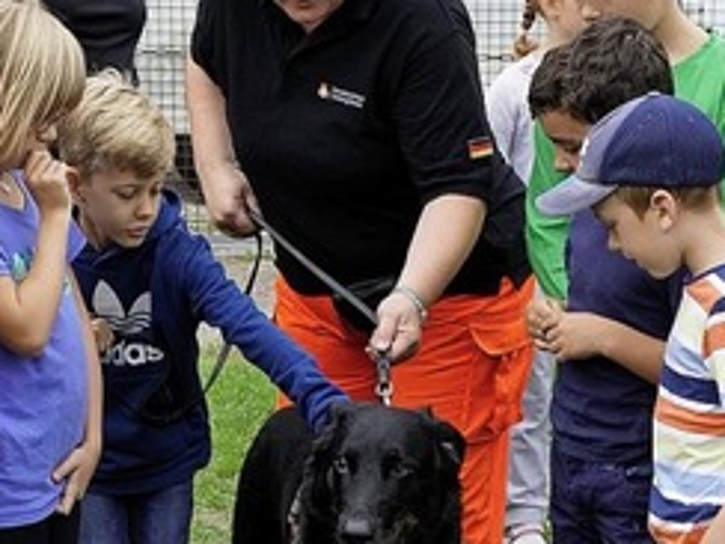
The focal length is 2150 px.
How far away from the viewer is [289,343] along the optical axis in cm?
416

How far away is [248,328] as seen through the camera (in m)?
4.12

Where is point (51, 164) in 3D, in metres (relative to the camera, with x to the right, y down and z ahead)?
(-0.55, -0.19, 3.81)

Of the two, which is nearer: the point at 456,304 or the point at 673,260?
the point at 673,260

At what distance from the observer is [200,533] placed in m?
6.17

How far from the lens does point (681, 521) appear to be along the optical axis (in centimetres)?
373

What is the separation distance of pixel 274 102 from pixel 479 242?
0.51 m

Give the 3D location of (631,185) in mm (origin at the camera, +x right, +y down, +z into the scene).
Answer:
(459, -147, 3649)

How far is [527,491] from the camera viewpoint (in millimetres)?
6185

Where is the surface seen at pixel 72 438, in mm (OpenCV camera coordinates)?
(-524, 301, 3918)

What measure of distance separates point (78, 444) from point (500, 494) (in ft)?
3.45

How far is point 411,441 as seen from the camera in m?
3.98

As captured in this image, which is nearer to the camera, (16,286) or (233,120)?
(16,286)

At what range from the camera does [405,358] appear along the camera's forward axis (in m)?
4.18

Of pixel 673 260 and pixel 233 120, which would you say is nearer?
pixel 673 260

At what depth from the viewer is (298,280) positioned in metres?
4.56

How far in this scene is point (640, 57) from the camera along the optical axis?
158 inches

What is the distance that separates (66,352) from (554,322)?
0.89 metres

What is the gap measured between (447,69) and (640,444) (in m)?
0.84

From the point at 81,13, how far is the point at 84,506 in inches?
63.5

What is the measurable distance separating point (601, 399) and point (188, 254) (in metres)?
0.86
